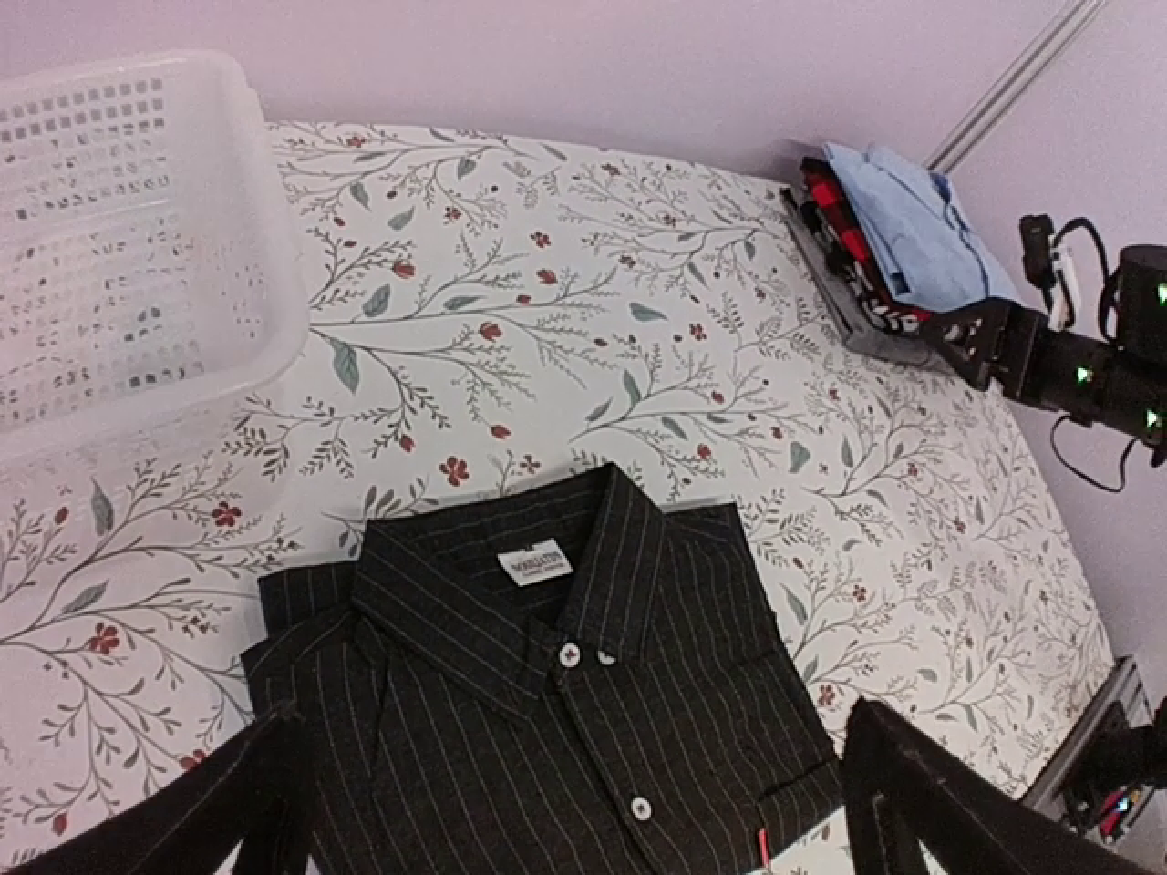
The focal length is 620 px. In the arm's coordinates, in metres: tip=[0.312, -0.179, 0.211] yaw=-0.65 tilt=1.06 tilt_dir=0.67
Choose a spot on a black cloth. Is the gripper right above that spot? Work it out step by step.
Black cloth: pixel (480, 751)
Spot straight below the gripper: (415, 757)
Offset right in the picture ≈ 0.028 m
Offset up in the picture ≈ 0.004 m
Picture right, in the arm's axes = (cos(yaw), sin(yaw)) = (cos(-0.65), sin(-0.65)) = (0.796, -0.605)
Picture up, in the arm's axes = (-sin(yaw), cos(yaw)) = (0.605, 0.796)
Move = offset right * picture right + offset up * picture up = 0.028 * (0.796, -0.605) + 0.004 * (0.605, 0.796) = (0.025, -0.014) m
New position = tip + move = (0.312, -0.179) + (0.025, -0.014) = (0.337, -0.193) m
Length of the move = sqrt(0.025^2 + (-0.014)^2) = 0.029 m
Lined up (within 0.02 m)? 0.029 >= 0.02, so no
